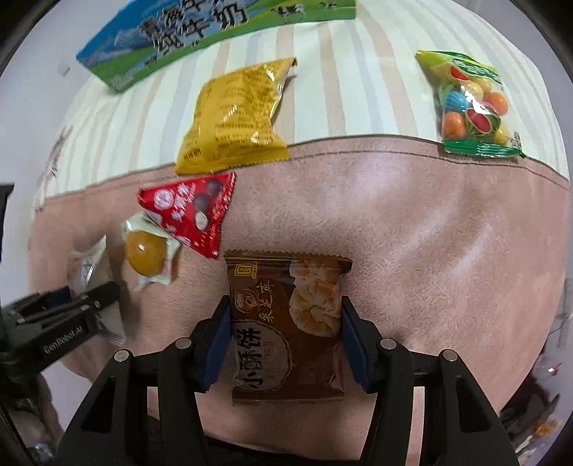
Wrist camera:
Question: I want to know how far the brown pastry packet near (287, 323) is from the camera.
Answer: Roughly 0.097 metres from the viewpoint.

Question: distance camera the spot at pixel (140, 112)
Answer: 0.205 metres.

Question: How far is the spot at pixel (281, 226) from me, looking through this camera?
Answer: It's 0.163 metres away.

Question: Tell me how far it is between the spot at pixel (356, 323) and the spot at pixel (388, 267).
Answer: The distance is about 0.075 metres.

